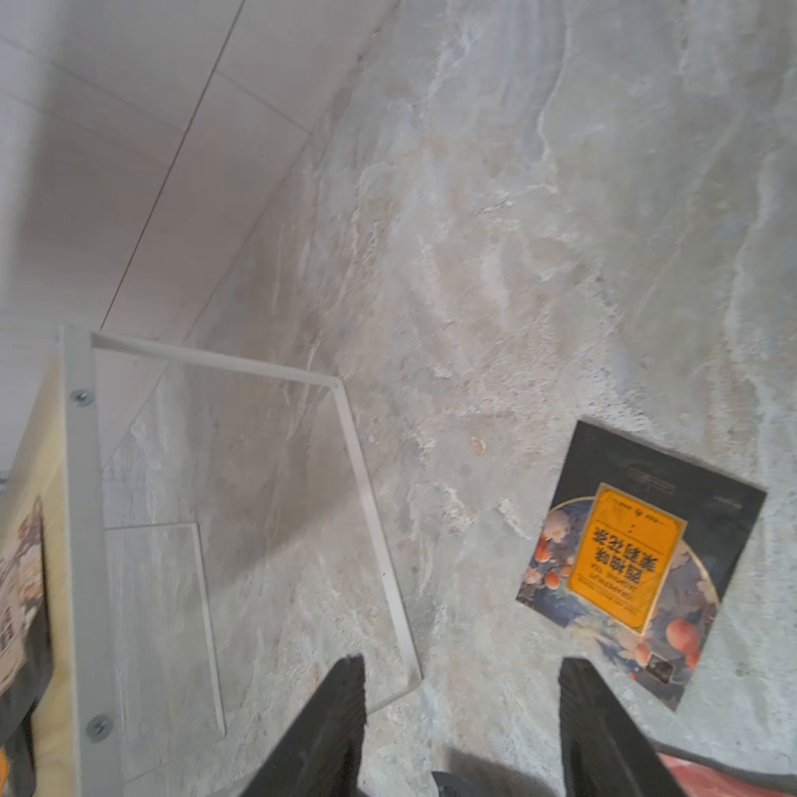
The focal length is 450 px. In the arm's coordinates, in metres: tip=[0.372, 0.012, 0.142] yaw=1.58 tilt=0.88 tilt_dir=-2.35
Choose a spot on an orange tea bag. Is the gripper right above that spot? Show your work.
Orange tea bag: pixel (636, 558)
Spot straight below the gripper: (651, 581)
Offset right in the image ~ -0.006 m
Offset up in the image ~ 0.008 m
Image right, in the arm's axes = (cos(yaw), sin(yaw)) = (cos(1.58), sin(1.58)) = (-0.009, 1.000)
Image up, in the arm's axes = (-sin(yaw), cos(yaw)) = (-1.000, -0.009)
Move = offset right * image right + offset up * image up = -0.006 * (-0.009, 1.000) + 0.008 * (-1.000, -0.009) = (-0.008, -0.006) m
Target = tip + move = (0.372, 0.012) + (-0.008, -0.006) = (0.364, 0.006) m
Distance to move = sqrt((-0.008)**2 + (-0.006)**2) = 0.010 m
Lined up (within 0.02 m)? 0.010 < 0.02, so yes
